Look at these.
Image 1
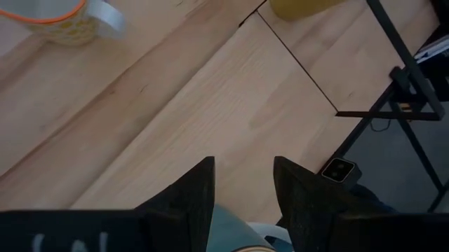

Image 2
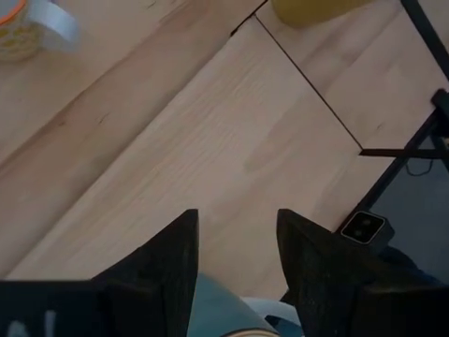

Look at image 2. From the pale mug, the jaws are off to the right as seen in the photo.
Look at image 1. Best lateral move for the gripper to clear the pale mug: right.
